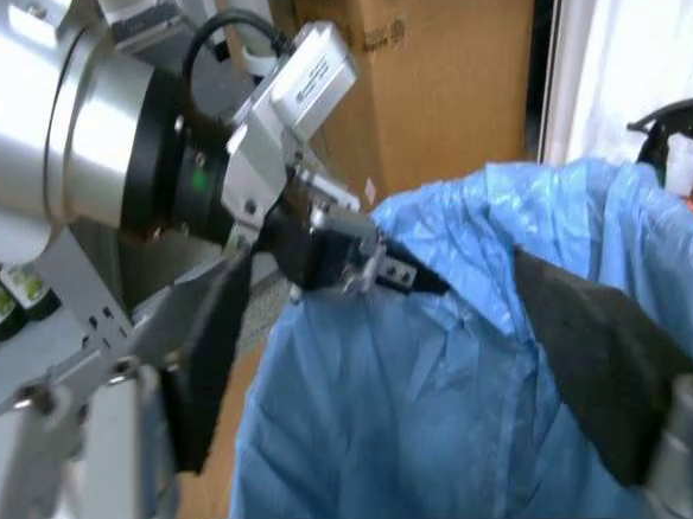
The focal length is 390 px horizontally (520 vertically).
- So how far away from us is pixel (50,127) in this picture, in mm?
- Approximately 150 mm.
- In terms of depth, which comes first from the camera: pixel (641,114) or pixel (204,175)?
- Pixel (204,175) sits closer.
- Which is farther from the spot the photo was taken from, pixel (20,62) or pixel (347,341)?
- Pixel (347,341) is further away.
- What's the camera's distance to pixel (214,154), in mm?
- The camera is 178 mm from pixel (214,154).
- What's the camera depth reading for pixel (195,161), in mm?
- I'd estimate 176 mm.
